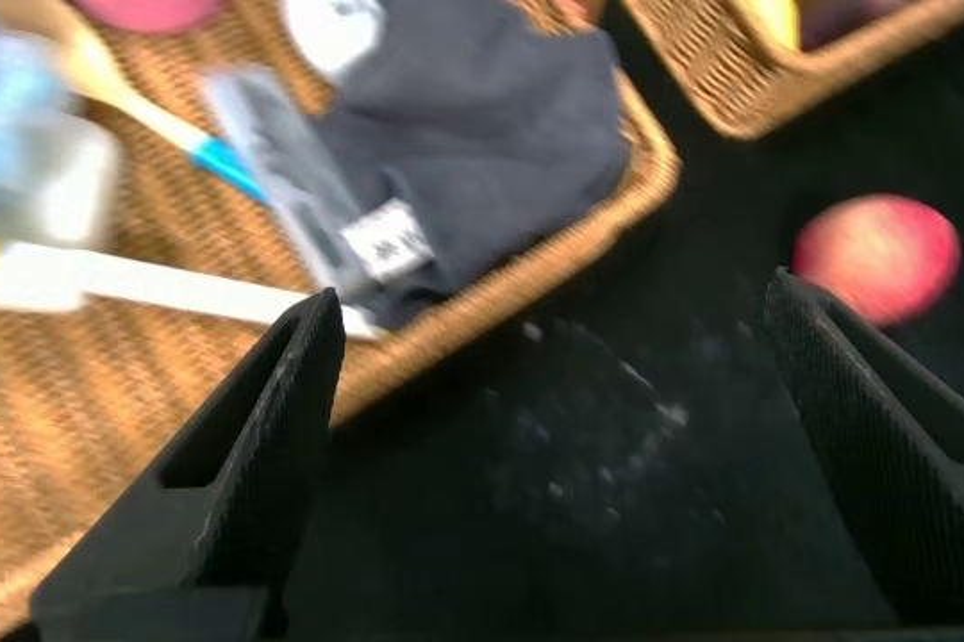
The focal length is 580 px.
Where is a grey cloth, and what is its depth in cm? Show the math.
Location: (468, 127)
Opposite edges: (342, 174), (620, 113)
Span in pixels = √((620 - 342)² + (174 - 113)²) = 285 px
Actual span ≈ 13.2 cm
Depth = focal length · actual span / span in pixels = 580 · 13.2 / 285 = 26.9 cm
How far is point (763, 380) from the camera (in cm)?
32.5
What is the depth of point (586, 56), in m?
0.251
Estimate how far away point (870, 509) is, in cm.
8.8
